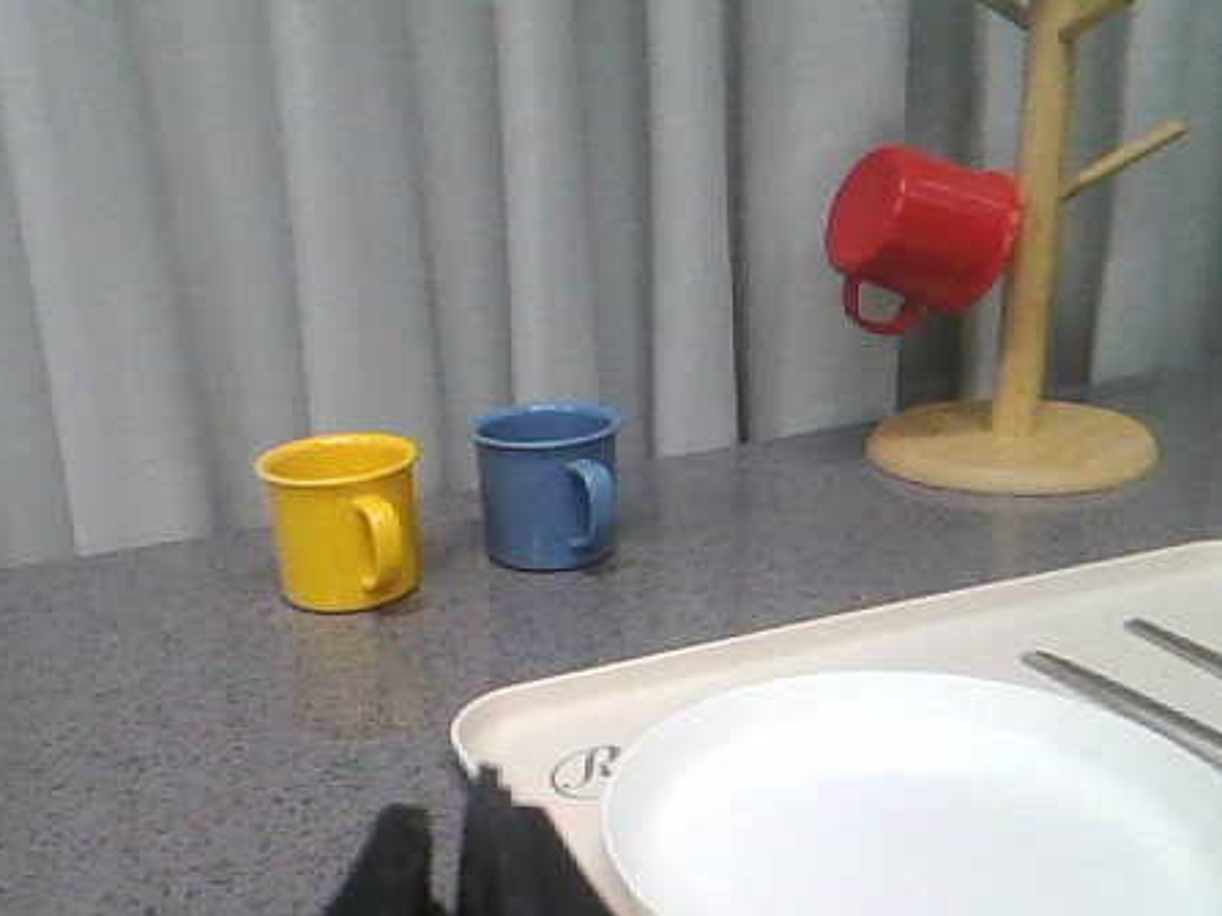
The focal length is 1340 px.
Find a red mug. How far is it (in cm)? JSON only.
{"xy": [919, 225], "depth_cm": 66.9}
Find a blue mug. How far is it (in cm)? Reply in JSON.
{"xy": [550, 499], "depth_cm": 64.4}
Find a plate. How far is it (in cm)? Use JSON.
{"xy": [949, 868], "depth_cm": 39.9}
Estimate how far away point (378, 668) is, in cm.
57.4
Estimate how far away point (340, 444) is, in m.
0.663
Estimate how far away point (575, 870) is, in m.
0.107
